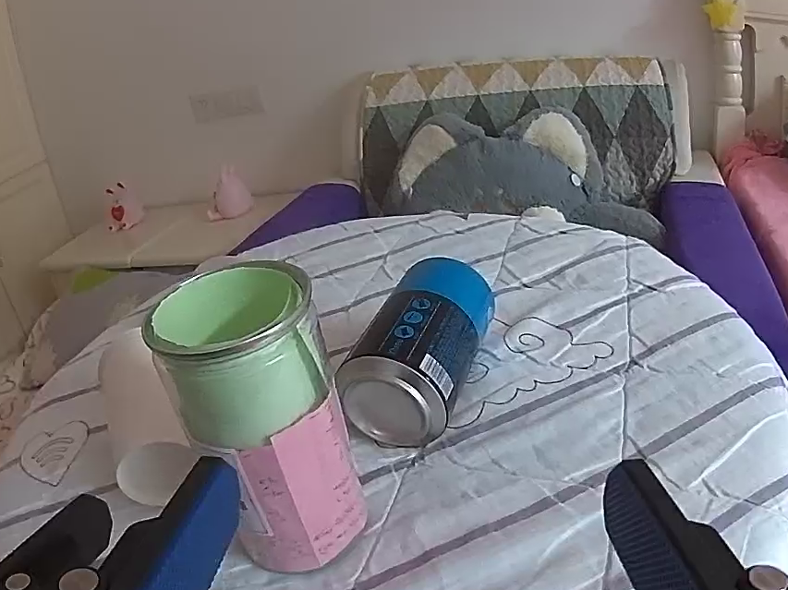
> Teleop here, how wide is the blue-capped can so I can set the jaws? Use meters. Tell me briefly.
To fit around the blue-capped can, the fingers should spread 0.060 m.
